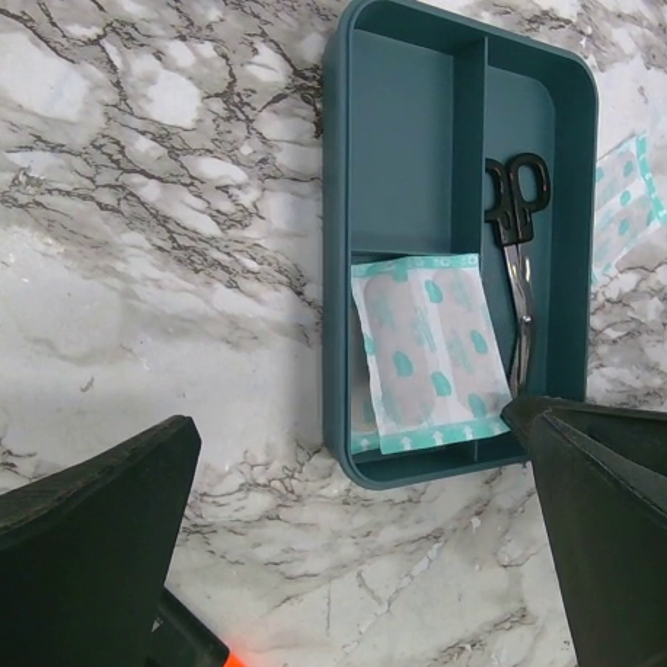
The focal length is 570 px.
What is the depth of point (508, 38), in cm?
27.5
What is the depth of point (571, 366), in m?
0.330
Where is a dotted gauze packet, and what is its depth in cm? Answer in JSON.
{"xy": [437, 382], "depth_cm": 25.3}
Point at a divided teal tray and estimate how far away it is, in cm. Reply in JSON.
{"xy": [434, 91], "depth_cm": 28.6}
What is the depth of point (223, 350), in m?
0.246
